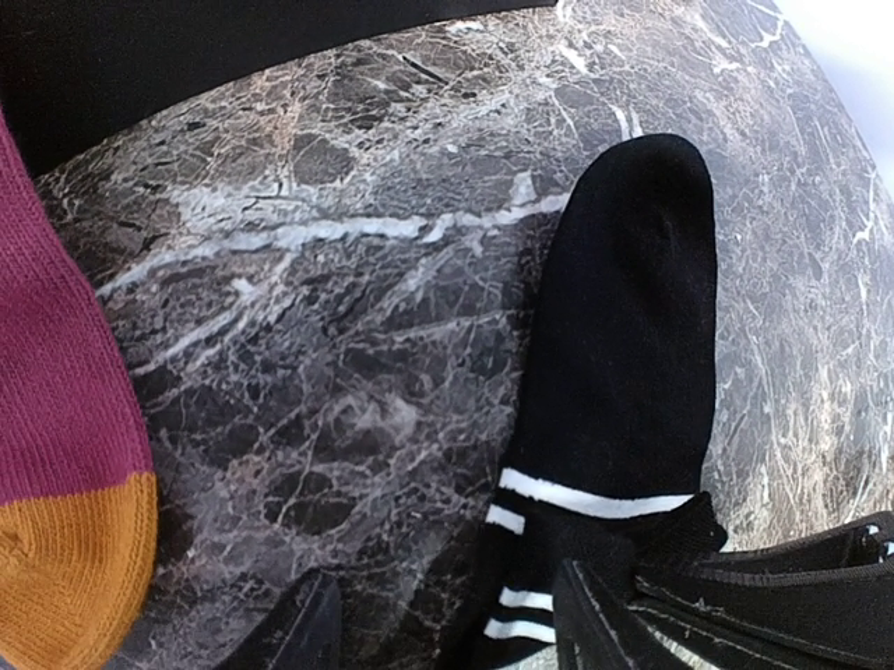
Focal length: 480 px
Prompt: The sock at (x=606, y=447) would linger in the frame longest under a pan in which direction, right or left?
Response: Right.

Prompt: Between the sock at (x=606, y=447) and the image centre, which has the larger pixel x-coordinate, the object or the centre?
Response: The object.

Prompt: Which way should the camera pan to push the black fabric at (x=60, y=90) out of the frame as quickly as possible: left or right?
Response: Right.

